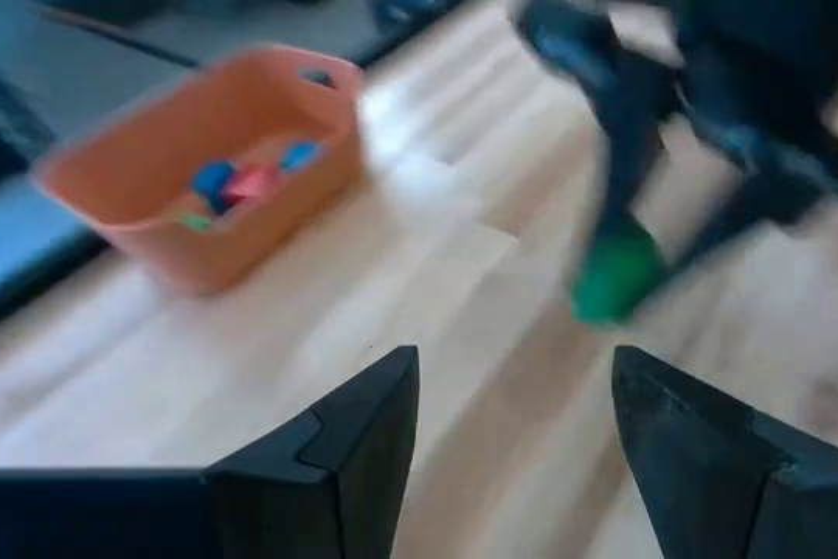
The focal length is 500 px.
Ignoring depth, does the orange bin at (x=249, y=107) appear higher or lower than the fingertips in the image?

In the image, the orange bin at (x=249, y=107) appears higher than the fingertips.

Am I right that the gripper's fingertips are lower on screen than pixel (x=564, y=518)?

No.

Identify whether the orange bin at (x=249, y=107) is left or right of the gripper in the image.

Left, I think.

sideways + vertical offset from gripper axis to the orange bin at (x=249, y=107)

You'd move 20.7 cm to the left and 5.1 cm up.

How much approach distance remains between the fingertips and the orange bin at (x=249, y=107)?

36.2 cm from the fingertips.

